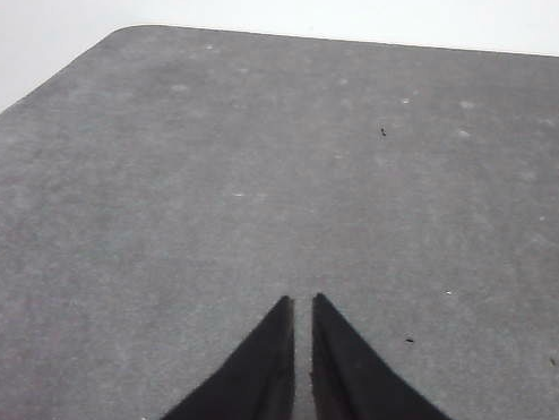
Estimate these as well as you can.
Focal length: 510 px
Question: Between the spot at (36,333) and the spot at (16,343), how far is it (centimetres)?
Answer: 1.0 centimetres

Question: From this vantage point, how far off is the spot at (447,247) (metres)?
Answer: 0.334 metres

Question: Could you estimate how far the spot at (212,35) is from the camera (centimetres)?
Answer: 68.7 centimetres

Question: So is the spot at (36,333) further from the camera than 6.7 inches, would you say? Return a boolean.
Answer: true

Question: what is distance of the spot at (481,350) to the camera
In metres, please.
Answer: 0.266 metres

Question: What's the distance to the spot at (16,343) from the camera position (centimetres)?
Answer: 26.3 centimetres

